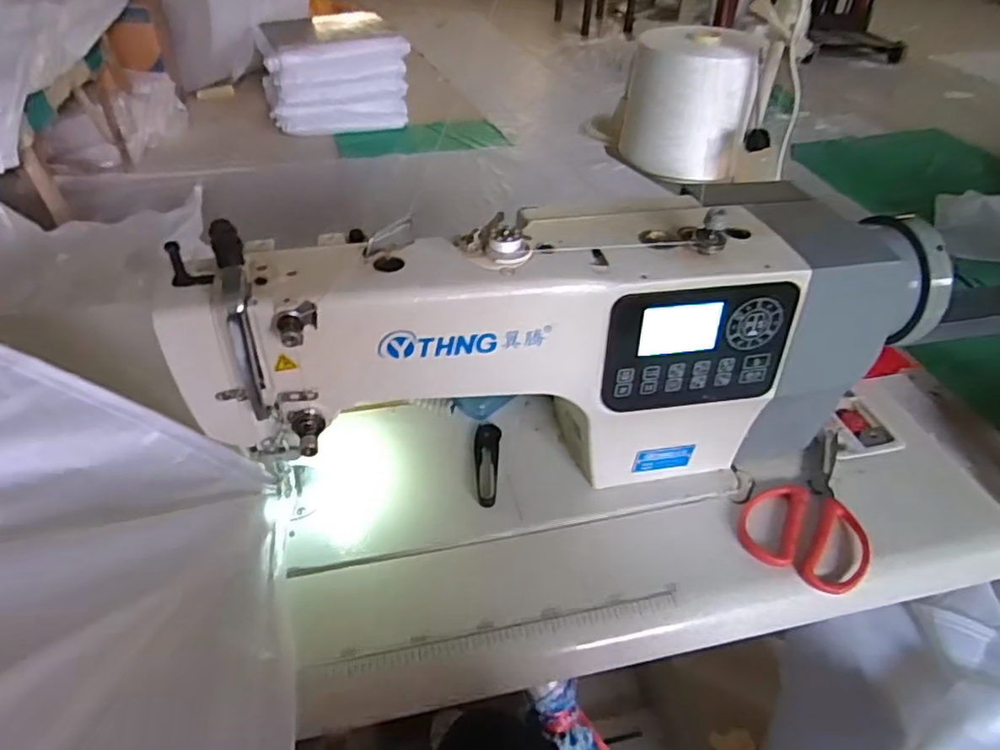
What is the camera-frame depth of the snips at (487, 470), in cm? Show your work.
Edges: (489, 423), (482, 506)
Actual size across the line of sight: about 7.9 cm
Size in the image = sqrt((489 - 482)^2 + (506 - 423)^2) = 83 px
Focal length: about 650 px
Distance = focal length * actual size / size in the image = 650 * 7.9 / 83 = 61.9 cm
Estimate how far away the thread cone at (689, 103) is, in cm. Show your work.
Edges: (690, 25), (690, 182)
Actual size across the line of sight: about 20.1 cm
Size in the image = 182 - 25 = 157 px
Distance = focal length * actual size / size in the image = 650 * 20.1 / 157 = 83.2 cm
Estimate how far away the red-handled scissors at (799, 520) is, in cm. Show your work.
Edges: (735, 531), (837, 444)
Actual size across the line of sight: about 12.3 cm
Size in the image = sqrt((837 - 735)^2 + (531 - 444)^2) = 134 px
Distance = focal length * actual size / size in the image = 650 * 12.3 / 134 = 59.7 cm
